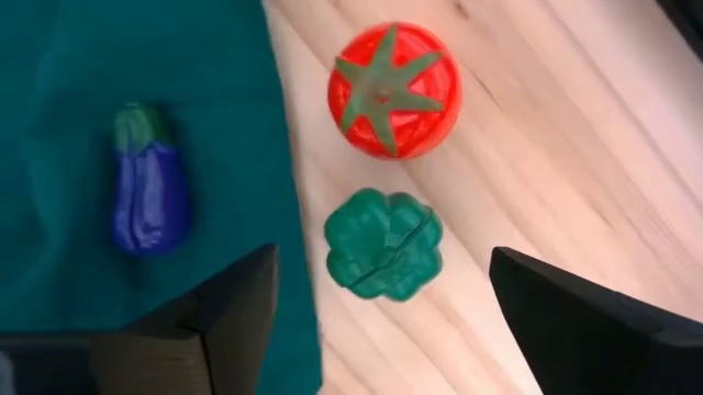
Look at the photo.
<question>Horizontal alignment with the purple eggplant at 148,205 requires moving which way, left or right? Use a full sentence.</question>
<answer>The lateral correction needed for the purple eggplant at 148,205 is to the left.</answer>
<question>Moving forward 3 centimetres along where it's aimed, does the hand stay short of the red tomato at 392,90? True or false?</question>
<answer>True</answer>
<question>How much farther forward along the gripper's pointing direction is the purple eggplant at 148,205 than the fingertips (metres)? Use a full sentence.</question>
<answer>For the fingertips to be even with the purple eggplant at 148,205, the arm must advance 0.063 metres.</answer>
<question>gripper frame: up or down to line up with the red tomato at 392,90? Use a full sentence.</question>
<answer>In gripper coordinates, the vertical direction toward the red tomato at 392,90 is up.</answer>
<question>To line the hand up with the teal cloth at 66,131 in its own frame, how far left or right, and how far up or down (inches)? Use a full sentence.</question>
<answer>The sideways and vertical offset from the gripper's axis to the teal cloth at 66,131 is 5.9 inches left and 1.0 inches up.</answer>
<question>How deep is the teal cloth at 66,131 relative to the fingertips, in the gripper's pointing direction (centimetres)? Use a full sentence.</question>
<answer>Along the gripper's pointing direction, the teal cloth at 66,131 lies ahead of the fingertips by 8.1 centimetres.</answer>
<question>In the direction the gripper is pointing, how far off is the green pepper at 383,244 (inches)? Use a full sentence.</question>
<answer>For the fingertips to be even with the green pepper at 383,244, the arm must advance 1.1 inches.</answer>
